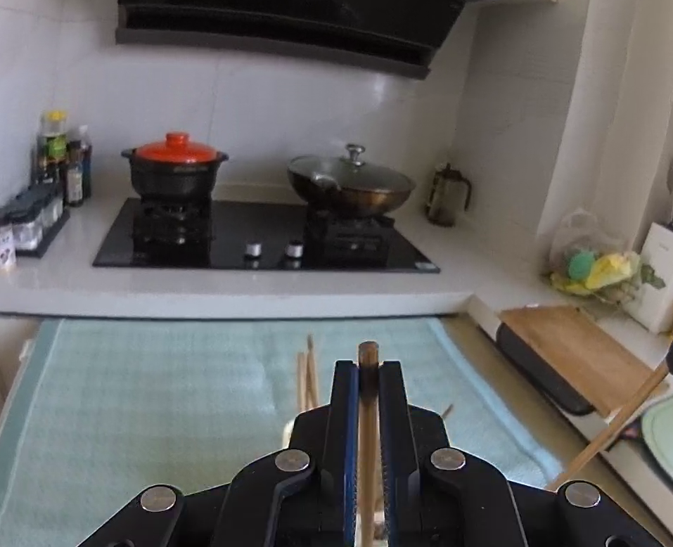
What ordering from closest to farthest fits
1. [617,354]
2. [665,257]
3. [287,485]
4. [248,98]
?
[287,485] → [617,354] → [665,257] → [248,98]

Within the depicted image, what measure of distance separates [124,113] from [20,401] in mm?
859

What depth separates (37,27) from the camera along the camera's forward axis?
73.0cm

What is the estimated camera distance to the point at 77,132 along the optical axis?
0.982 meters

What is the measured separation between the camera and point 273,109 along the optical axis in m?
1.182

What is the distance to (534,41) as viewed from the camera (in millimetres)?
968

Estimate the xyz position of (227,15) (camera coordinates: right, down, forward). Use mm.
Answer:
(-281, -636, 921)

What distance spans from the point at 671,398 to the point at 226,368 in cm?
77.6

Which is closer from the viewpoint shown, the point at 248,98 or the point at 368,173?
the point at 368,173

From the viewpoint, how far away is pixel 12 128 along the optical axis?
0.731 m

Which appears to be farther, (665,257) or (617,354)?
(665,257)

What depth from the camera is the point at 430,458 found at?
0.079m

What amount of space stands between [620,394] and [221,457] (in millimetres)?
618

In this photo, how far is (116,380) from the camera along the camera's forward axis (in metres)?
0.578

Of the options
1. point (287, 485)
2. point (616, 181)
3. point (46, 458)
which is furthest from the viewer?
point (616, 181)

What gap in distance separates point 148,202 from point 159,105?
0.362 m

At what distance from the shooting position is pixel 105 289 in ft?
2.264

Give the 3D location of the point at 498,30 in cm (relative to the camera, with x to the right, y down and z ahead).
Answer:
(48.0, -73.6, 110.0)

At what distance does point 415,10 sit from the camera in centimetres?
97.9

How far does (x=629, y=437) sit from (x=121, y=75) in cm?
139.0

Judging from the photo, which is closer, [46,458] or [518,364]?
[46,458]

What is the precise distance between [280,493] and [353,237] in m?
0.971

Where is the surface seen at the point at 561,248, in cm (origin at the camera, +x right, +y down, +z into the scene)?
(55.9, -6.1, 98.0)
